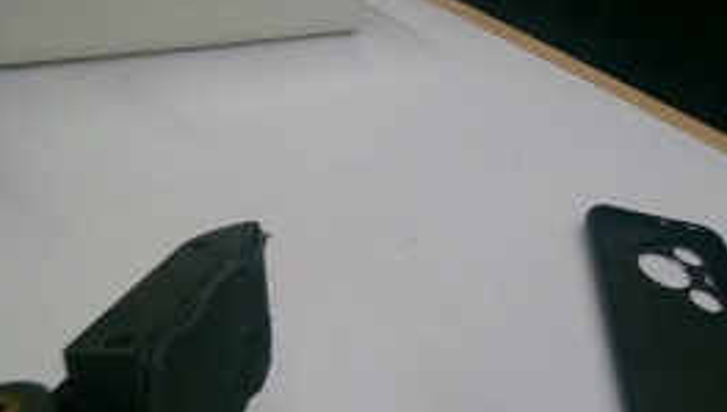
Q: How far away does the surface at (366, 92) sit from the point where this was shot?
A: Approx. 40.5 centimeters.
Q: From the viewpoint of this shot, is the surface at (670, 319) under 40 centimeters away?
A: Yes.
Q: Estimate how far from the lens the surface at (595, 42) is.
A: Approx. 152.8 centimeters.
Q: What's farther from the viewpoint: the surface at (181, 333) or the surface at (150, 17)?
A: The surface at (150, 17).
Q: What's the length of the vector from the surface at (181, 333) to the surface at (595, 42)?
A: Approx. 165.2 centimeters.
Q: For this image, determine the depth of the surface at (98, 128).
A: Approx. 32.0 centimeters.
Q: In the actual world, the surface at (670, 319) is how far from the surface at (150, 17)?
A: Approx. 33.4 centimeters.
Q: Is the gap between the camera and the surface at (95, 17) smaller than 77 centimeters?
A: Yes.
